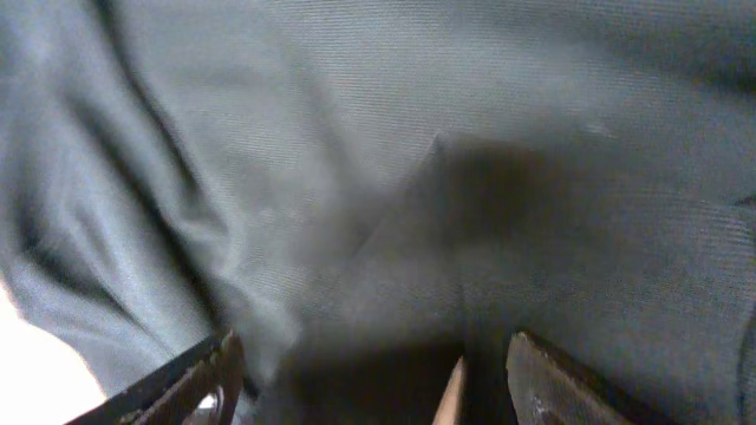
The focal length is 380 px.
Is the black fabric @ (248, 189) at a distance of less than 0.14 meters from the tips of the gripper fingers?
yep

